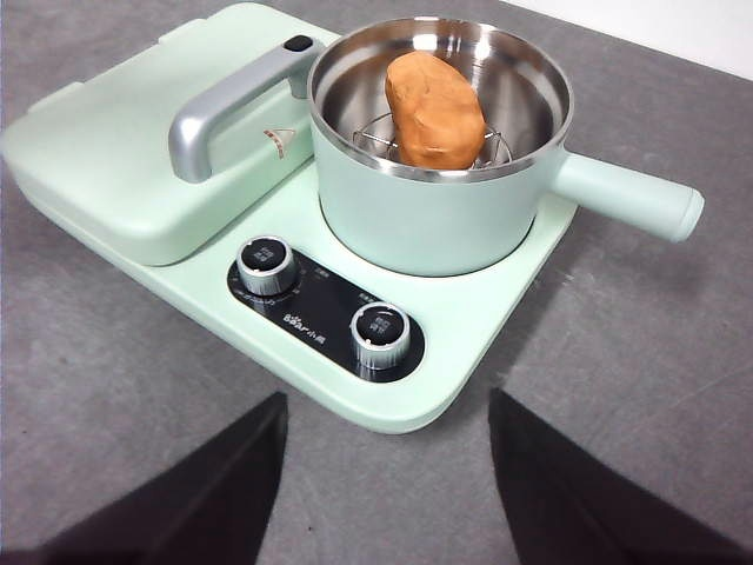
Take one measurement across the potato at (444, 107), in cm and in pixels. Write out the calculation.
True size ~ 5.5 cm
Endpoints: (392, 119), (478, 101)
Apparent size = sqrt((478 - 392)**2 + (119 - 101)**2) = 88 px
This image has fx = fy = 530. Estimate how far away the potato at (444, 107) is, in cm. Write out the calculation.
Distance = focal length * true size / apparent size = 530 * 5.5 / 88 = 33.1 cm
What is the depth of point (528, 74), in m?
0.338
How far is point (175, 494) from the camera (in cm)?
7.9
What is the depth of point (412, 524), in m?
0.302
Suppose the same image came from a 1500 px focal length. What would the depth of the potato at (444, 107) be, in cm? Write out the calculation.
Distance = focal length * true size / apparent size = 1500 * 5.5 / 88 = 93.8 cm
